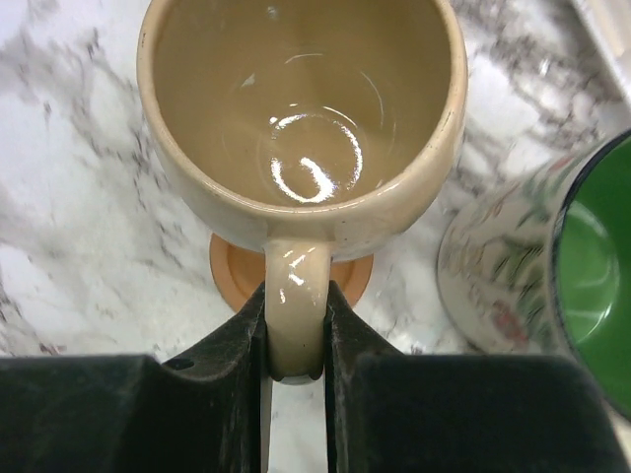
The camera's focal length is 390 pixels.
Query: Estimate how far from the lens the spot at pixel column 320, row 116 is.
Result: Estimated at 0.164 metres.
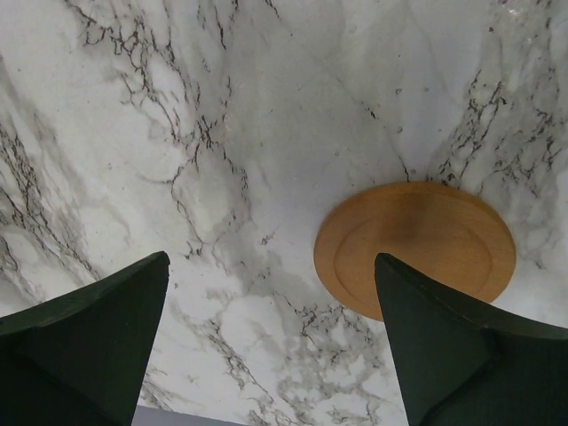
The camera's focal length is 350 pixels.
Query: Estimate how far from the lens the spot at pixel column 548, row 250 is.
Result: Estimated at 0.150 metres.
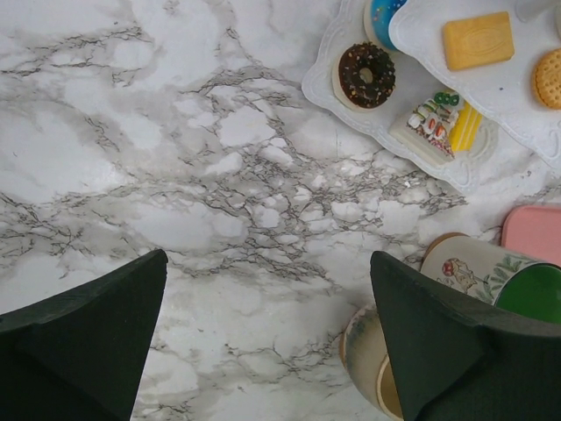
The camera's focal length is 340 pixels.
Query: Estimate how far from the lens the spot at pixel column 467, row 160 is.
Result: Estimated at 0.415 metres.
